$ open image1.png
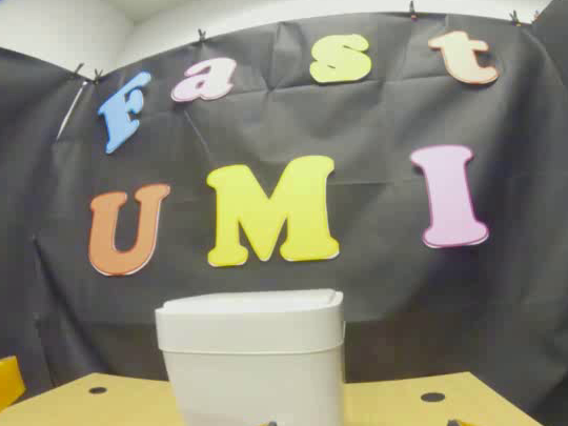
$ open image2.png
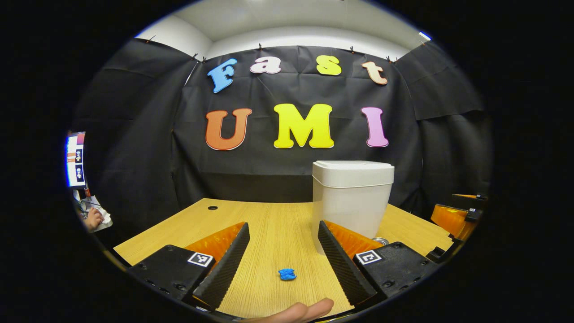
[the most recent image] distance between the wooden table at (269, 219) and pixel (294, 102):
0.70 metres
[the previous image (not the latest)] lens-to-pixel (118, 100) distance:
1.13 metres
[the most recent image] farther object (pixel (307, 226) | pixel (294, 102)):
pixel (294, 102)
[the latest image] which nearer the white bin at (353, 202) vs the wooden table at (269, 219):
the white bin
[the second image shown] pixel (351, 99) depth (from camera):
0.74 metres
